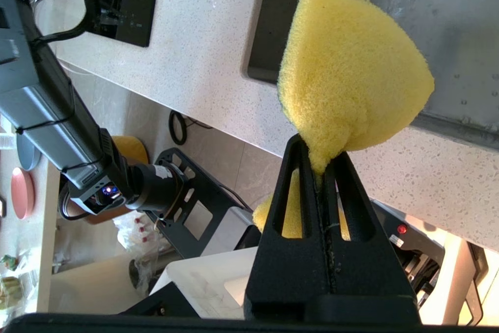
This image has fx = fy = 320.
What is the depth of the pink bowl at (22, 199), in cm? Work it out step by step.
Actual span ≈ 18.6 cm
Edge pixels: (21, 169), (24, 218)
Span in pixels = √((24 - 21)² + (218 - 169)²) = 49 px
Distance = focal length · actual span / span in pixels = 320 · 18.6 / 49 = 121.5 cm
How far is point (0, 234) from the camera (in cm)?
143.7
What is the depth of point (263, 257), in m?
0.084
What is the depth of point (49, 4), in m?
1.002
